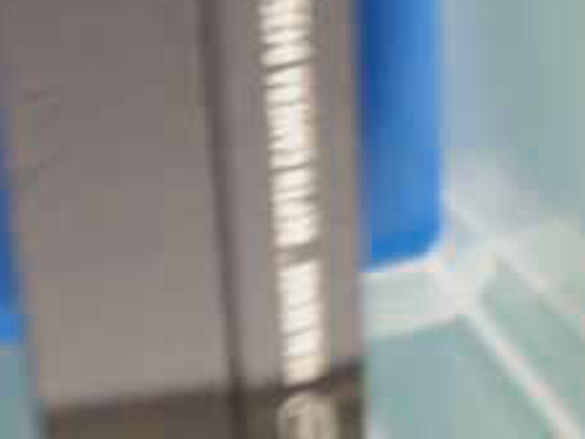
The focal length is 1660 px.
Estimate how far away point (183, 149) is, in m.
0.236
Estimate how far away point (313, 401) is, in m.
0.258
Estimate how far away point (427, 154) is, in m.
0.334
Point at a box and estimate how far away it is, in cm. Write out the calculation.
Position in the image: (183, 157)
Opposite edges: (0, 177), (356, 169)
Size in the image = sqrt((356 - 0)^2 + (177 - 169)^2) = 356 px
True size ≈ 5.1 cm
Distance = focal length * true size / size in the image = 1660 * 5.1 / 356 = 23.8 cm
